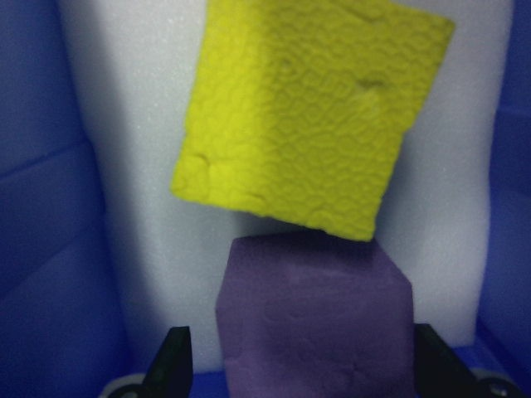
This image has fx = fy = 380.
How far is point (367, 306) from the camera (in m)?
0.115
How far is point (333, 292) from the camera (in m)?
0.115
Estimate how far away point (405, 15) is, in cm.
9.1
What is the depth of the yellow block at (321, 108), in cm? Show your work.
True size ≈ 5.5 cm
Edges: (196, 78), (407, 129)
Apparent size = √((407 − 196)² + (129 − 78)²) = 217 px
Depth = focal length × true size ÷ apparent size = 380 × 5.5 ÷ 217 = 9.6 cm
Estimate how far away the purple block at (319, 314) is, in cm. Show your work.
True size ≈ 5.9 cm
Edges: (216, 314), (412, 314)
Apparent size = 412 − 216 = 196 px
Depth = focal length × true size ÷ apparent size = 380 × 5.9 ÷ 196 = 11.4 cm
